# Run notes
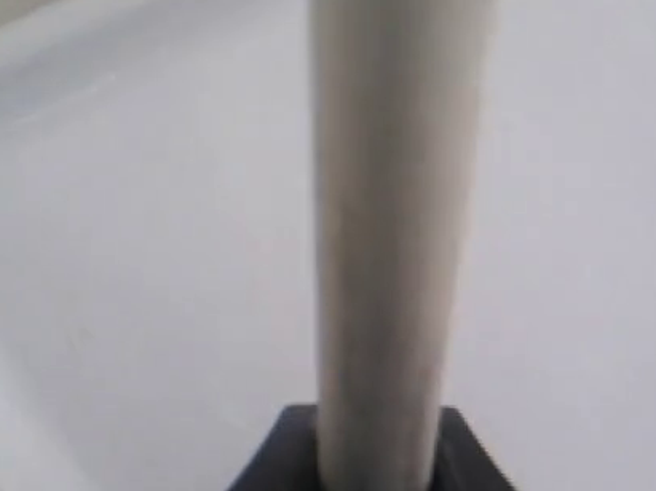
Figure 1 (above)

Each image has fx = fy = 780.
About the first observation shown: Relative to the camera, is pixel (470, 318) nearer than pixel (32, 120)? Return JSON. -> {"answer": false}
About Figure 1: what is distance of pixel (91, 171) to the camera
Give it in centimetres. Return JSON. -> {"answer_cm": 15.8}
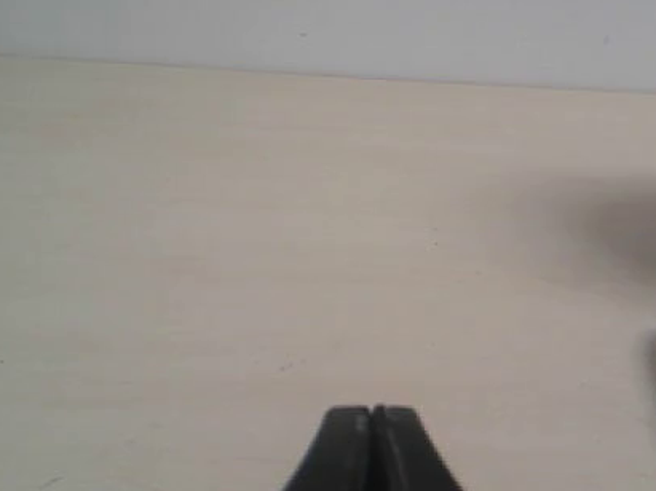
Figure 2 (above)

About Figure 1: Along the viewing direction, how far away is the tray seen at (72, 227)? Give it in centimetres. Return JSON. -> {"answer_cm": 15.9}
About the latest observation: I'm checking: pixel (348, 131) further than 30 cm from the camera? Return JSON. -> {"answer": true}
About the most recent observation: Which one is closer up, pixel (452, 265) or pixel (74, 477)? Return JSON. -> {"answer": "pixel (74, 477)"}
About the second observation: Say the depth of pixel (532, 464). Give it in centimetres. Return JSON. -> {"answer_cm": 33.6}
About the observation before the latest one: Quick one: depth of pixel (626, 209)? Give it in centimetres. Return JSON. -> {"answer_cm": 18.2}
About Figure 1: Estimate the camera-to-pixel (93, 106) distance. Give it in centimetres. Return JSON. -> {"answer_cm": 15.6}
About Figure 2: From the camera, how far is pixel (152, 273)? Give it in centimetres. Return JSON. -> {"answer_cm": 43.7}
